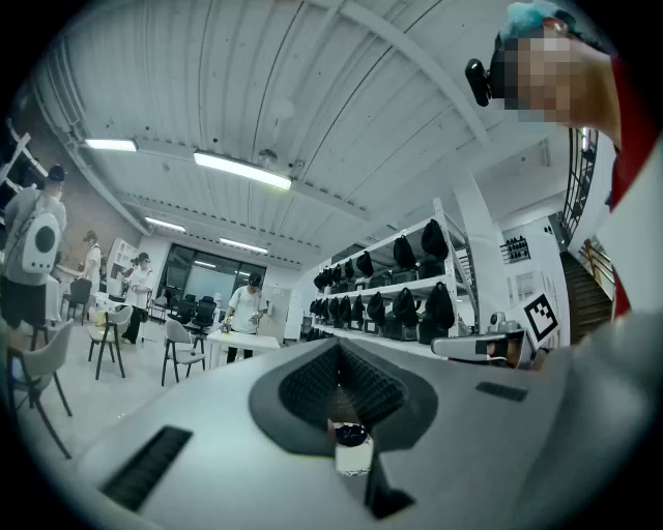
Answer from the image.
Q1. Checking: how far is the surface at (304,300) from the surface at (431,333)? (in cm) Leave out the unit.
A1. 480.5

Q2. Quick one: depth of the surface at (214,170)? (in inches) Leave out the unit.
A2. 70.7

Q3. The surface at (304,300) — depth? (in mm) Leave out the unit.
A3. 5301

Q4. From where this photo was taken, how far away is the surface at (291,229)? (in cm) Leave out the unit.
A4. 337.6

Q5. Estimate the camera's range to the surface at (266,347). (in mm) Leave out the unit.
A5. 1528

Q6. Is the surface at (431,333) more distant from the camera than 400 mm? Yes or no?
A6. Yes

